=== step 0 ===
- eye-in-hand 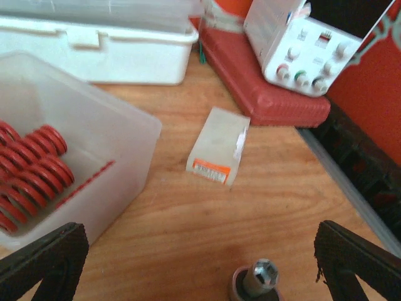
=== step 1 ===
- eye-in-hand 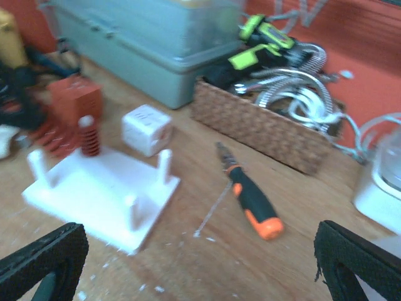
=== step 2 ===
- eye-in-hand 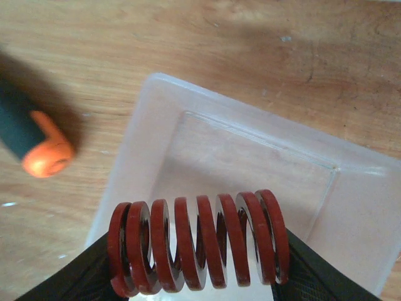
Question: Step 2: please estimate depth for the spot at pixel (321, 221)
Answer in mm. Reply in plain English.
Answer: That's 183 mm.

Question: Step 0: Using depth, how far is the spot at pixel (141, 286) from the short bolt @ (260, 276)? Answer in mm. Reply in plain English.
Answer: approx 77 mm

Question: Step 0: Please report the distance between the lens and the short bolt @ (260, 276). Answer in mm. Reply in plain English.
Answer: The depth is 149 mm.

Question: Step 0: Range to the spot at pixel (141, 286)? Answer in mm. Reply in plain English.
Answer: 160 mm, roughly.

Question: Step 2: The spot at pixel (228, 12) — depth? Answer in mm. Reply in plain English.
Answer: Its depth is about 189 mm.

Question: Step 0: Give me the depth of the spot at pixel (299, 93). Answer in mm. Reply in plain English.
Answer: That's 316 mm.

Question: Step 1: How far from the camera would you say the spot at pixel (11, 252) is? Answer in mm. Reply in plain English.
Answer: That's 255 mm.

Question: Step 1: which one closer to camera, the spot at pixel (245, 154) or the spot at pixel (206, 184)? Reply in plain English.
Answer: It's the spot at pixel (206, 184).

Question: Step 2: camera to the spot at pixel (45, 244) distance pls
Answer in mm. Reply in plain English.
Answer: Around 217 mm.

